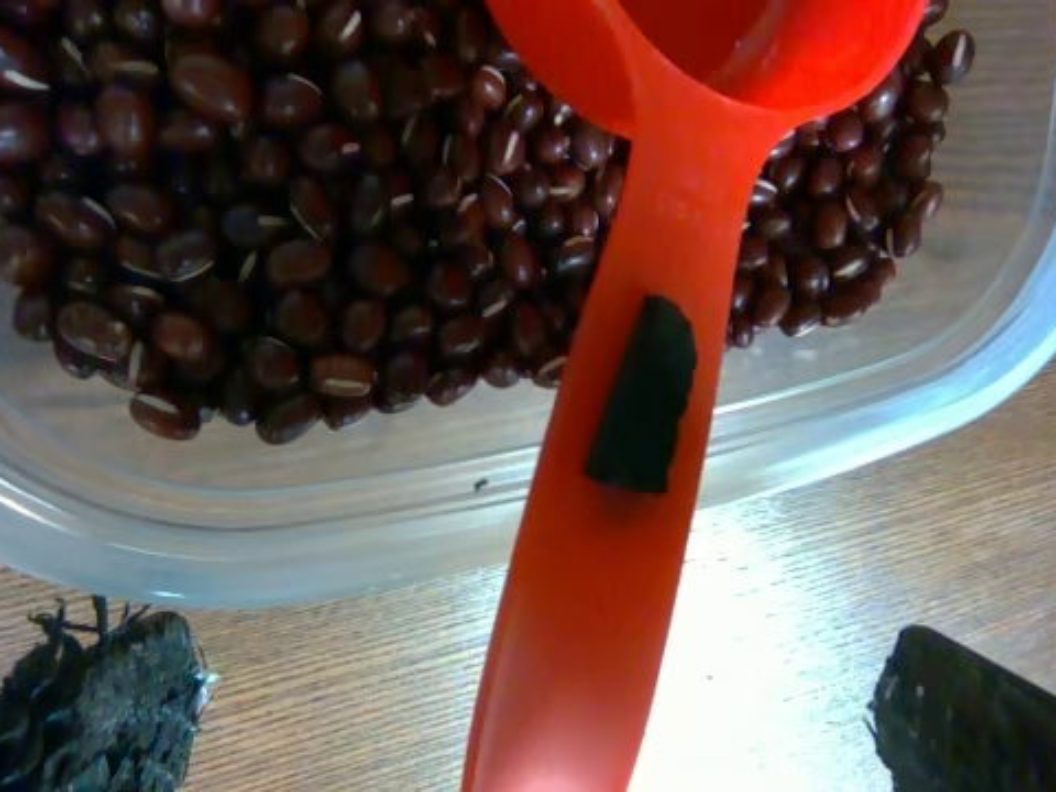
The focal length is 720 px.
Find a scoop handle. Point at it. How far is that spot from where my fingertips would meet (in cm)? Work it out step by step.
Where the fingertips would meet: at (546, 656), depth ≈ 9.5 cm
Scoop handle: at (601, 546), depth ≈ 6.8 cm
Forward = object depth − fingertip depth = 6.8 − 9.5 = -2.7 cm
Right of the fingertips ≈ 0.5 cm
Down from the fingertips ≈ -2.0 cm
Straight-line distance = √(forward² + right² + down²) = √((-2.7)² + 0.5² + (-2.0)²) = 3.4 cm
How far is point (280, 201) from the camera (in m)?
0.086
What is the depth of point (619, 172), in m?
0.105
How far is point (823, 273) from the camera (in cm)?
11.7
